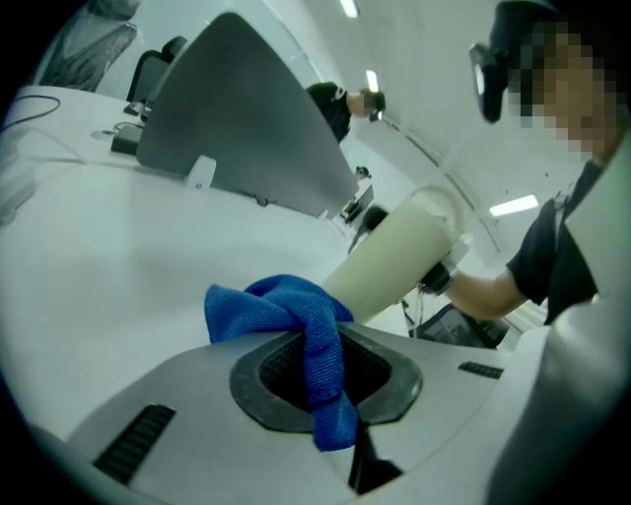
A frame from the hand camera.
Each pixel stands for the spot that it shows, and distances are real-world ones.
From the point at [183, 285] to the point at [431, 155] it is 489 cm.
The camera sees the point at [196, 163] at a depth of 19 cm.
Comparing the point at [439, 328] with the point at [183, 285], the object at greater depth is the point at [439, 328].
